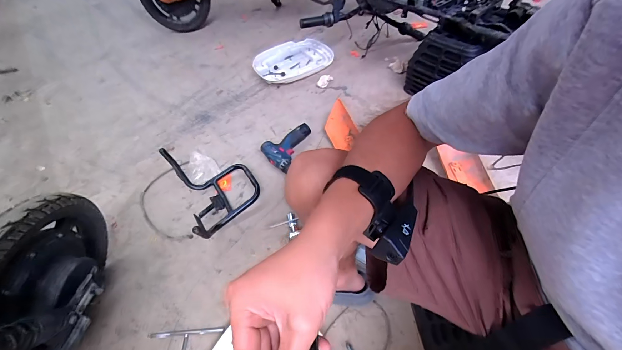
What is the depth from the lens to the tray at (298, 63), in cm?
131.0
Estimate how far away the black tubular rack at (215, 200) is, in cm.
84.9
